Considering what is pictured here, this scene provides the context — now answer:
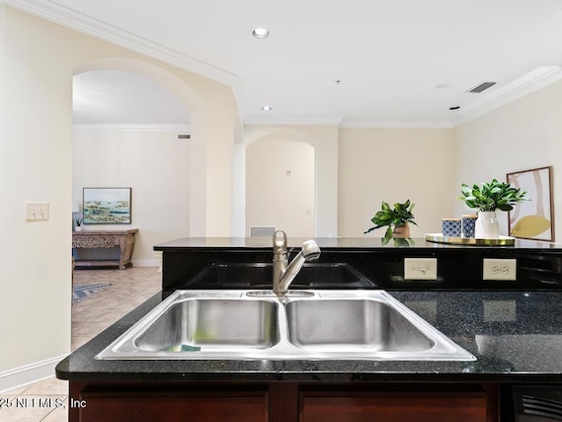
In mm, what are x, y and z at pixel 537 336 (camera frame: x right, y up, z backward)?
(584, -285, -684)

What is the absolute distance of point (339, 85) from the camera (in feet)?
11.6

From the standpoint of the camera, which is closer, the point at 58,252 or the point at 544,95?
the point at 58,252

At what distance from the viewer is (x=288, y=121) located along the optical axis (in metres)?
4.86

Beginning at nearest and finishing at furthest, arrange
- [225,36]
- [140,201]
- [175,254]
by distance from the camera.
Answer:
[175,254], [225,36], [140,201]

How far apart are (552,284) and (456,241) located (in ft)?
1.08

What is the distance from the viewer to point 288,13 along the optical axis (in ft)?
7.36

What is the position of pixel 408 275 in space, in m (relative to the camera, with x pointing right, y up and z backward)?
(0.46, -0.23, -1.09)

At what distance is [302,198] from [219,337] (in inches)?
245

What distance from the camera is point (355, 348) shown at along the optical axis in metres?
1.00

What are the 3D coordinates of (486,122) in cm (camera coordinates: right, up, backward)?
(283, 122, -416)

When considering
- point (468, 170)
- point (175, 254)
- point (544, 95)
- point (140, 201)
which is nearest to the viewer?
point (175, 254)

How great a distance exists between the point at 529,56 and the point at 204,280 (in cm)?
354

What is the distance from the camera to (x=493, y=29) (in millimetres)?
2386

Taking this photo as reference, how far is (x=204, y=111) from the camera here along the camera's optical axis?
3185mm

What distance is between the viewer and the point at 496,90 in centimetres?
365

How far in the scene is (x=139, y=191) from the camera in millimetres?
5950

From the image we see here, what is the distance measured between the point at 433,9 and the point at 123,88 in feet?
11.9

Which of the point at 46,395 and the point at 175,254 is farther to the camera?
the point at 46,395

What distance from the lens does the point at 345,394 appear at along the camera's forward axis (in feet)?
1.89

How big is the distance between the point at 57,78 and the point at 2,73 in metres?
0.30

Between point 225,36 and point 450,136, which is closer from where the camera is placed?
point 225,36

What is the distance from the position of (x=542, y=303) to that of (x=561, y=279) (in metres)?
0.23
